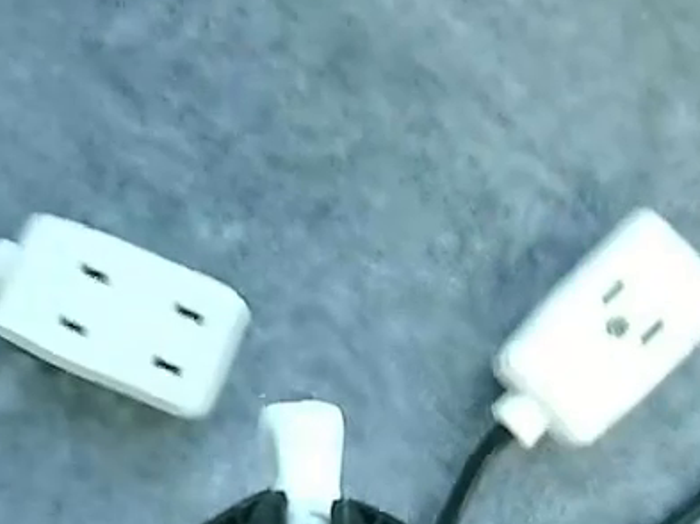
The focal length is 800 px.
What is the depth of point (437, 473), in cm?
19.0
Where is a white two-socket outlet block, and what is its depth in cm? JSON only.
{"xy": [116, 312], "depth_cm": 17.2}
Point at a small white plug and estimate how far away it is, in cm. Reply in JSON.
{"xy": [301, 450], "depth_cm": 13.9}
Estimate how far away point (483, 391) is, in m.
0.192
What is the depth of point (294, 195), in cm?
19.5
